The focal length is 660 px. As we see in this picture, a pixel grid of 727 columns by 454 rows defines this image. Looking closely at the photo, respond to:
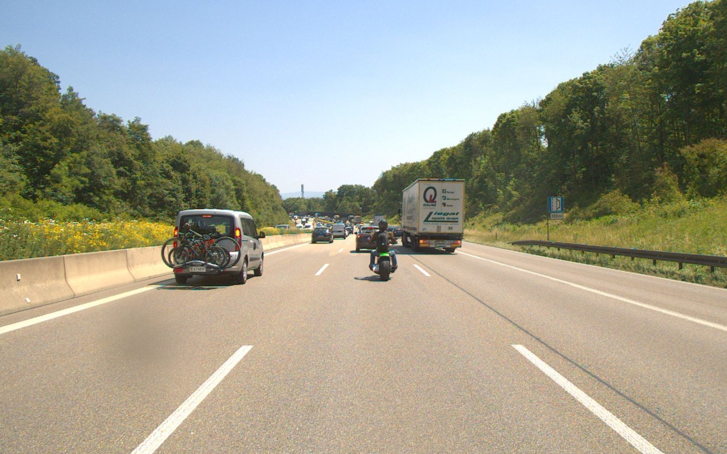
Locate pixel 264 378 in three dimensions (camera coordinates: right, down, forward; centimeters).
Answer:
(-97, 142, 654)

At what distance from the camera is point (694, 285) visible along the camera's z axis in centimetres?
1728

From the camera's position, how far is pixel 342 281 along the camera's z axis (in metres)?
17.7

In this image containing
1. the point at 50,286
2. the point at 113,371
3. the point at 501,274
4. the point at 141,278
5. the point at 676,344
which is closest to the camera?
the point at 113,371

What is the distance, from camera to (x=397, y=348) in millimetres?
8132

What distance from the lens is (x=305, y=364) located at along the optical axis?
7.21m

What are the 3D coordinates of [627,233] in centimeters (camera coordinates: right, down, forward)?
(1257, 31, 3113)

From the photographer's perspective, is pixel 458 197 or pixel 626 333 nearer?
pixel 626 333

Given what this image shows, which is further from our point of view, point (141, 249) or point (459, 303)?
point (141, 249)

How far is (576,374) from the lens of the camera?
6.76 m

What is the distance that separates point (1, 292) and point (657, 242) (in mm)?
22814

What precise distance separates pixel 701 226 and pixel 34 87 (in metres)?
77.3

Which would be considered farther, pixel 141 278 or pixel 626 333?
pixel 141 278

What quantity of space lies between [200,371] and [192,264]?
8.62 m

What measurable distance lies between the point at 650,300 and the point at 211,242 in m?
9.83

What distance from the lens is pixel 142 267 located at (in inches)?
709

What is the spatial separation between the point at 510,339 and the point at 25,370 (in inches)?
230

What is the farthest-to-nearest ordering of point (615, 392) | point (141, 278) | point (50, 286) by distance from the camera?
1. point (141, 278)
2. point (50, 286)
3. point (615, 392)

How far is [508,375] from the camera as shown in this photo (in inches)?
264

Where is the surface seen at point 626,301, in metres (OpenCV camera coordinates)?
(5.40, 1.47, 13.42)

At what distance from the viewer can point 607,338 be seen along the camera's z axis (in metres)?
9.08

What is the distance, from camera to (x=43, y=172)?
3102 inches

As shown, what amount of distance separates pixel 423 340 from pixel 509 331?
1.49 m
